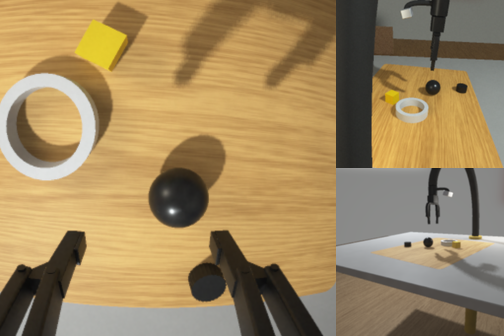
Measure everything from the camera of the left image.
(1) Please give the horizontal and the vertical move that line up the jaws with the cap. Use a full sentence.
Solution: In the plane normal to the approach direction, the tool must move to align with the cap by 65 millimeters to the right and 123 millimeters down.
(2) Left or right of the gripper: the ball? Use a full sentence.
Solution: Compared with the jaws, the ball is off to the right.
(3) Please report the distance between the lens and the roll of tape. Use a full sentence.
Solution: The camera depth at the roll of tape is 248 millimeters.
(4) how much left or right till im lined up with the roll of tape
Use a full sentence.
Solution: The lateral move that lines the hand up with the roll of tape is 132 millimeters to the left.
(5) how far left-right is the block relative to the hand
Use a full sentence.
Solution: Relative to the jaws, the side-to-side position of the block is 38 millimeters to the left.
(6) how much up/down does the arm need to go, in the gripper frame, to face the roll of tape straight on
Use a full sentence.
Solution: In the gripper's frame, the roll of tape sits relative to its pointing line, up or down, at 39 millimeters up.
